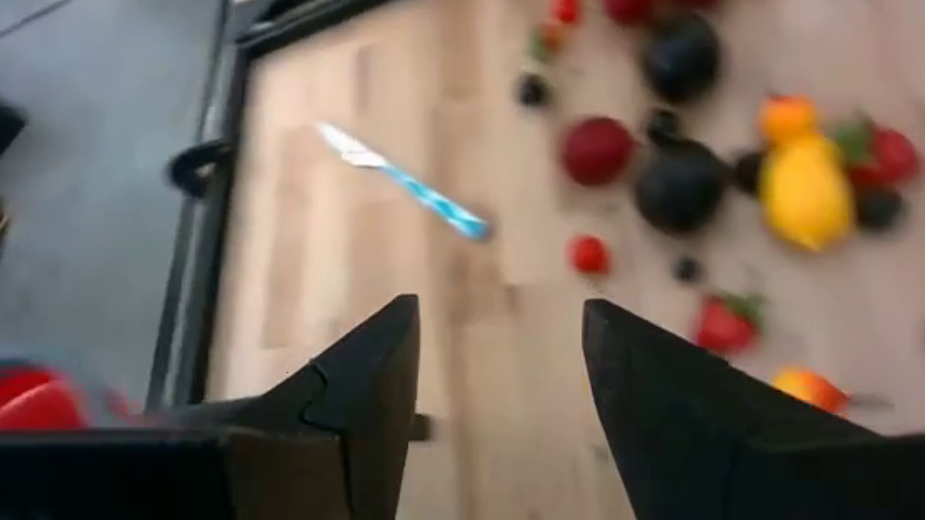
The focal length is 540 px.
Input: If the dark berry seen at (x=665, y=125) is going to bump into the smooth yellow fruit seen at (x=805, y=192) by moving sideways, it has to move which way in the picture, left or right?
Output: Right.
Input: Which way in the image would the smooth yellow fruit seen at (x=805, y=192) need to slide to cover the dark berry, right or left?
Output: Left.
